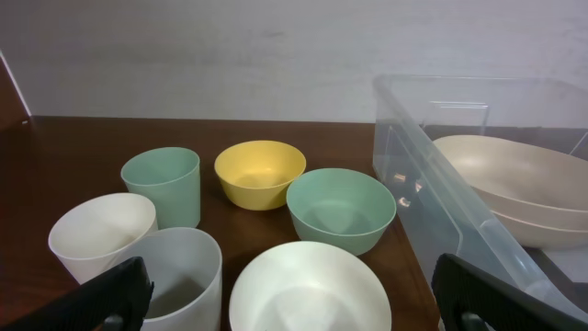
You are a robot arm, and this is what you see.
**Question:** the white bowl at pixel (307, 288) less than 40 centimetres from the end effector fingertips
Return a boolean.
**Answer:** True

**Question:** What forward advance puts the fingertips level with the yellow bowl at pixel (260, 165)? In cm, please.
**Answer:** 33.1

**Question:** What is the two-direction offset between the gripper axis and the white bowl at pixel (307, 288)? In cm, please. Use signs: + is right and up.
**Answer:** (1.2, -15.0)

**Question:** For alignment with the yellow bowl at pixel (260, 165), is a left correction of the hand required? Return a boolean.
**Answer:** True

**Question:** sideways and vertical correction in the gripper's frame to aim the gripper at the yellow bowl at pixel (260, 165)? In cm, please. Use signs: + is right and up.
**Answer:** (-5.2, -12.3)

